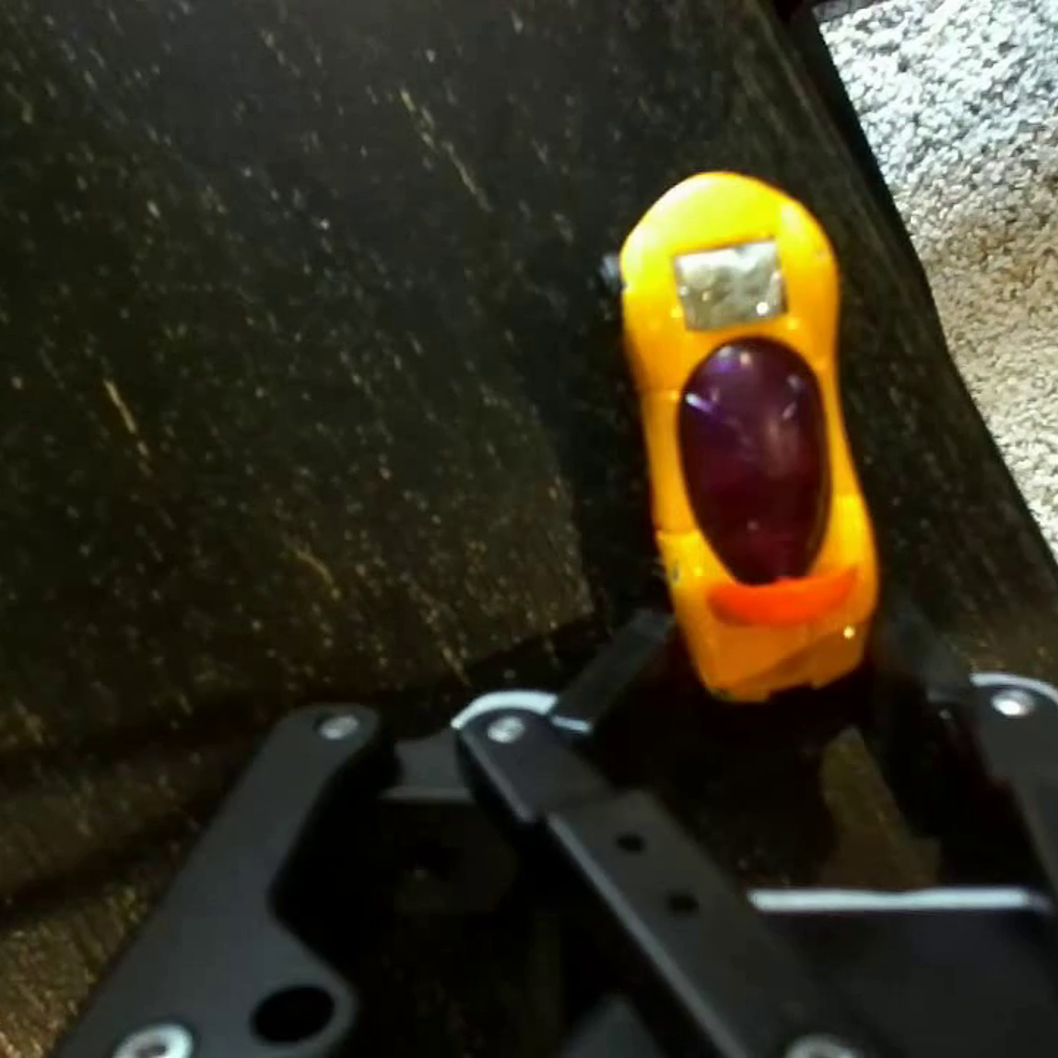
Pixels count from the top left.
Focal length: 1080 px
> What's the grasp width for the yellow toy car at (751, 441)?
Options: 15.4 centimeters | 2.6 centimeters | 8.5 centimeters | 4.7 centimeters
2.6 centimeters
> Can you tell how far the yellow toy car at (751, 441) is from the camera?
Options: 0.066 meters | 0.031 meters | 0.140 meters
0.140 meters
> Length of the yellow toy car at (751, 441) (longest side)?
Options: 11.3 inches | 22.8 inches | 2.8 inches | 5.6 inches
2.8 inches
